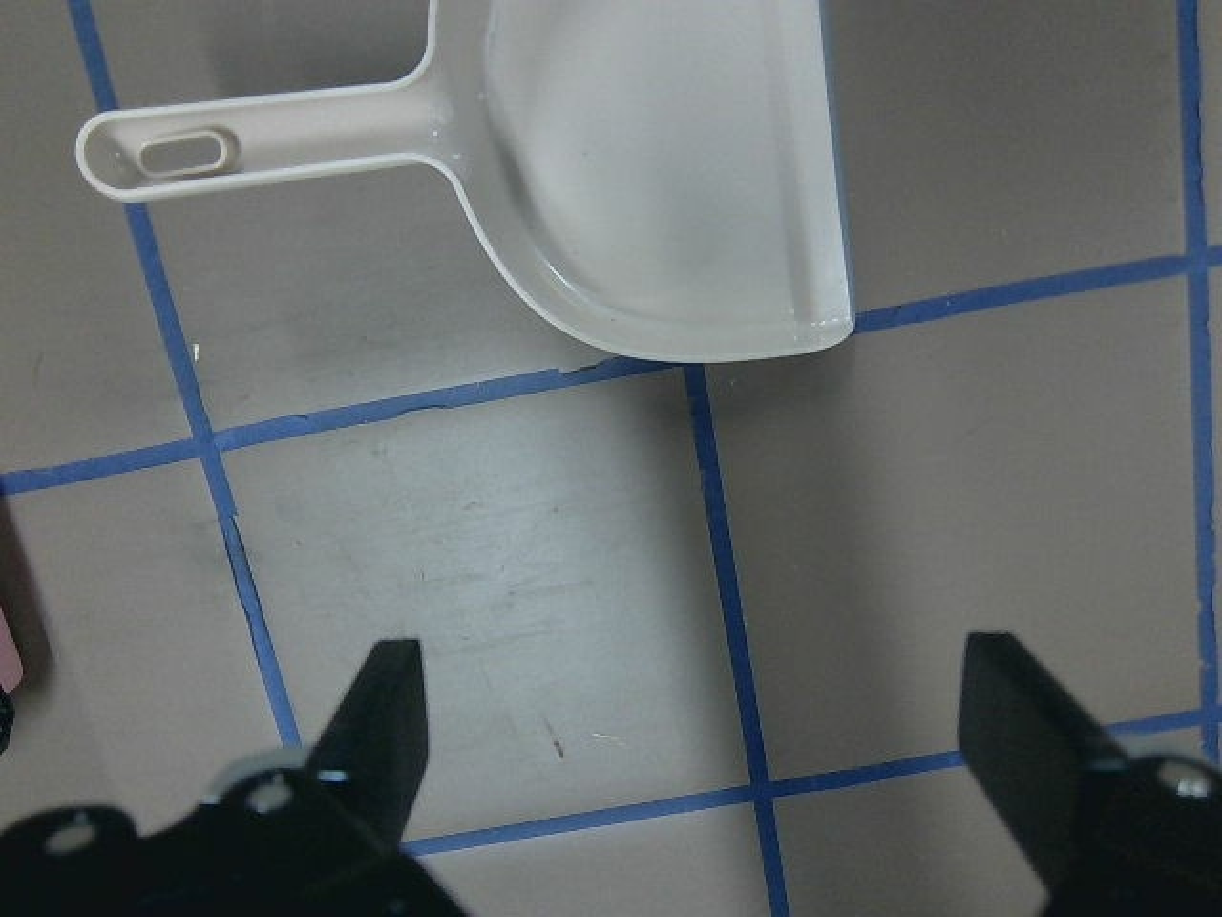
The handle @ (176, 151): how wide? Report lengths in centimetres.
Answer:
3.1
how long is the handle @ (176, 151) actually, not in the image
Report lengths in centimetres.
Answer:
13.3
How far back from the lens is the handle @ (176, 151)? Report lengths in centimetres.
Answer:
33.4
